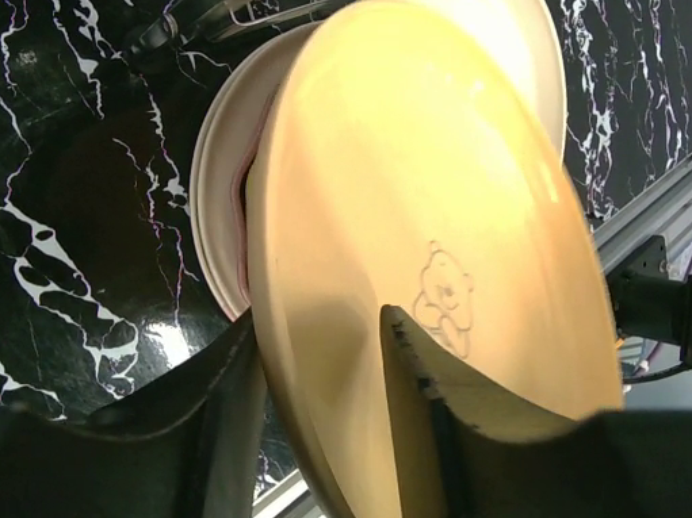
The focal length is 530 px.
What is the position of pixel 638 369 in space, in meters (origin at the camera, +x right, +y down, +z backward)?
(0.325, 0.123, -0.590)

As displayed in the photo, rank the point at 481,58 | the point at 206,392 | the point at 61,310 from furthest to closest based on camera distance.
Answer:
1. the point at 61,310
2. the point at 481,58
3. the point at 206,392

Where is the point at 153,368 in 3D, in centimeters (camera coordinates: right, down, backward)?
(-10.3, 5.8, -28.0)

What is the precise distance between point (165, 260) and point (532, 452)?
0.842ft

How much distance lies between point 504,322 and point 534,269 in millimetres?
32

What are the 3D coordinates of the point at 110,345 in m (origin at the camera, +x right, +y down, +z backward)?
(-0.120, 0.044, -0.266)

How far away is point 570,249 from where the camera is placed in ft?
0.74

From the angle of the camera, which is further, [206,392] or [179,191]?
[179,191]

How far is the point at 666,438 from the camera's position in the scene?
0.03 m

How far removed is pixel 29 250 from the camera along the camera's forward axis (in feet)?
0.78

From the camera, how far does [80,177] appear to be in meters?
0.25

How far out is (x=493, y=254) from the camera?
0.689 feet

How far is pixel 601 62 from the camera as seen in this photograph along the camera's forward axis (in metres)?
0.50

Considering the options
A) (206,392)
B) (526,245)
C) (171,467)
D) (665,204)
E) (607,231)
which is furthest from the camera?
(665,204)

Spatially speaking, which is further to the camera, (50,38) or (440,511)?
(50,38)

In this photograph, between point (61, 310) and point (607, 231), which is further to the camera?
point (607, 231)

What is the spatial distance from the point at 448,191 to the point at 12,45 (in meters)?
0.20

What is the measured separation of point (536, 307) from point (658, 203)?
0.50 meters

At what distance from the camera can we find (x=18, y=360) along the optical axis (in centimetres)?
24.2

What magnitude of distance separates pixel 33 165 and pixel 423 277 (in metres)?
0.18

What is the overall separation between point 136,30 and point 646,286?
497mm

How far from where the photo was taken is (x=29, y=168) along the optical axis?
0.23 metres

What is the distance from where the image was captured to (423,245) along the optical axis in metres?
0.18
